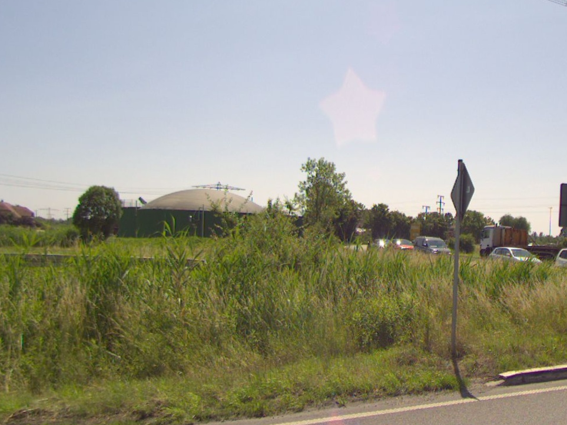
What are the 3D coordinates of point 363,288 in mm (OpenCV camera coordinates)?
(1520, 1386, 10858)

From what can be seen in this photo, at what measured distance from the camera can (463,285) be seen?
11840 millimetres

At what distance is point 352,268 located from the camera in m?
11.2

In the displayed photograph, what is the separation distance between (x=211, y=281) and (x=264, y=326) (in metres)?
1.03

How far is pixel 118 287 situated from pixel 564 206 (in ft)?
59.9

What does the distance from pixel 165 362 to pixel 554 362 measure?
5153mm

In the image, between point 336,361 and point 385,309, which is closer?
point 336,361

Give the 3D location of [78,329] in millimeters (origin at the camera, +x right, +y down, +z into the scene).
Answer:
(-2644, 1489, 7946)

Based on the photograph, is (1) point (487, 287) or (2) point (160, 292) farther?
(1) point (487, 287)

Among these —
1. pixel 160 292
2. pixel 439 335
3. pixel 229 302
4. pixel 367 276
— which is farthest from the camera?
pixel 367 276

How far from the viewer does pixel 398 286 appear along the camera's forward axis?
36.9 ft

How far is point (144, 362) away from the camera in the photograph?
744cm

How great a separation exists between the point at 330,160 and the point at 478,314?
6230 cm

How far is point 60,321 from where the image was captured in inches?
302

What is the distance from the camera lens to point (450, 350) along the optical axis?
25.3 ft

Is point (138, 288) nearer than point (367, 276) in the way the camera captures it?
Yes

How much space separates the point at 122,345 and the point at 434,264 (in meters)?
6.38

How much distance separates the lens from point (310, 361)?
7.48m

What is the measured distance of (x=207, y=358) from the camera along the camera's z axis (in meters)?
7.97

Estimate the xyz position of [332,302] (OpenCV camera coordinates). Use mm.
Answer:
(831, 1458, 9668)

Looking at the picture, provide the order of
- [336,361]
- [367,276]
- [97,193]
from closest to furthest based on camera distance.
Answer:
1. [336,361]
2. [367,276]
3. [97,193]

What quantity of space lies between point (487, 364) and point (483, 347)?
647 millimetres

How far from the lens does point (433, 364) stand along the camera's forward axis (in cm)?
714
